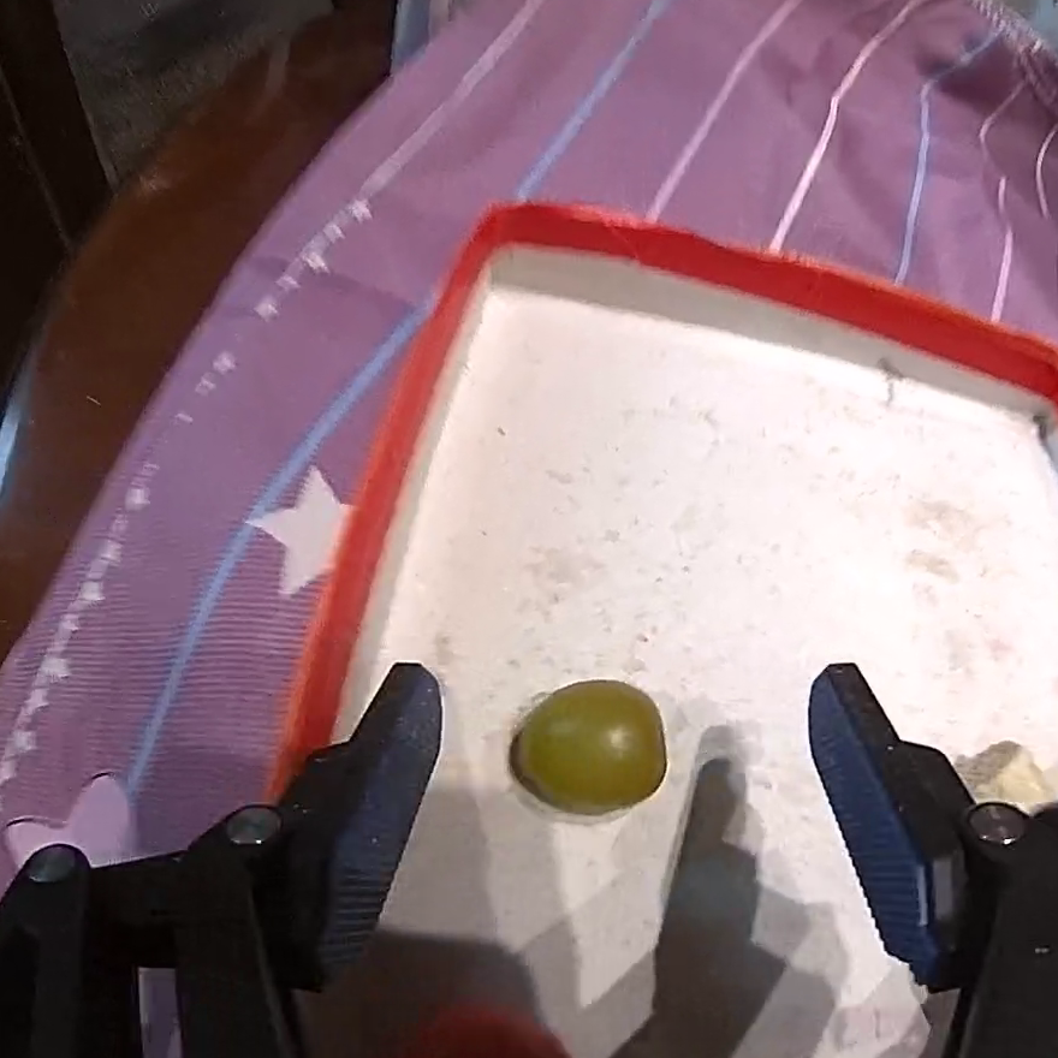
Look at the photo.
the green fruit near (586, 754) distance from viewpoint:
4.9in.
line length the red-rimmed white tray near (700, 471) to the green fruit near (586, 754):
3.3in.
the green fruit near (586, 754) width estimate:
1.1in.
